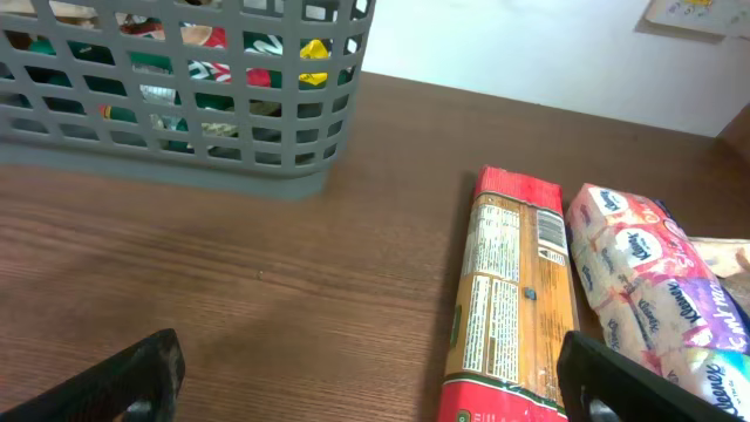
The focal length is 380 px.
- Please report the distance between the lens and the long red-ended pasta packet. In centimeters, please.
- 24.8 cm
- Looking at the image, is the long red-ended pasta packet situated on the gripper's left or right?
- right
